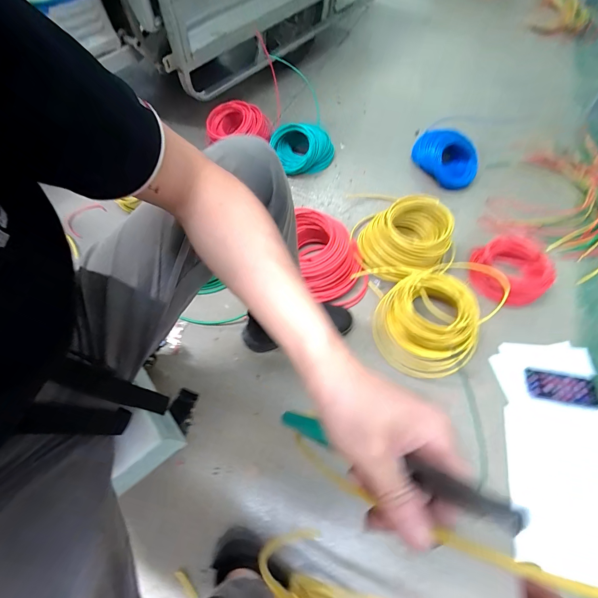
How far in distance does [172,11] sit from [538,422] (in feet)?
4.529

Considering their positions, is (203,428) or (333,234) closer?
(203,428)

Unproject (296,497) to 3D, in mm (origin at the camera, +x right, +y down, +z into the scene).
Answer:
(-5, 400, 636)

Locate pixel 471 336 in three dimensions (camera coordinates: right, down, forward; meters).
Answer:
(0.385, 0.083, 0.704)

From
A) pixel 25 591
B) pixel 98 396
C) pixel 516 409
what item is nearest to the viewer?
pixel 25 591

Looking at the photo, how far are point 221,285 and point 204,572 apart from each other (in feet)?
2.000

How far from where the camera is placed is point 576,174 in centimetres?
110.0

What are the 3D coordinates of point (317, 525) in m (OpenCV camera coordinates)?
(0.035, 0.440, 0.612)

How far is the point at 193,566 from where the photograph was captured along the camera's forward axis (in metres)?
0.585

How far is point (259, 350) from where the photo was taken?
2.569 feet

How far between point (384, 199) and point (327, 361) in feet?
3.074

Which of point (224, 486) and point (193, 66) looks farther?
point (193, 66)

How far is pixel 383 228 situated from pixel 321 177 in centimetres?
36.4

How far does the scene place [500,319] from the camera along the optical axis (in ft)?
2.768

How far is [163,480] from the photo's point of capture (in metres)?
0.653

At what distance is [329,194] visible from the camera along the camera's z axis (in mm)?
1054

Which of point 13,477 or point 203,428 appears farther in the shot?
point 203,428

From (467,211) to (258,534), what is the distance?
1.045 metres

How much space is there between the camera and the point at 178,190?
28.7cm

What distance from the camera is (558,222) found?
102.1cm

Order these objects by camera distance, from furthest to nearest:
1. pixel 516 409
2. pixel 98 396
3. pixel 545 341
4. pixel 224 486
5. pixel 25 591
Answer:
pixel 545 341 → pixel 516 409 → pixel 224 486 → pixel 98 396 → pixel 25 591

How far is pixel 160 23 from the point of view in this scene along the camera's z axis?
34.73 inches

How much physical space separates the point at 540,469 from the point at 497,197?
0.716 meters
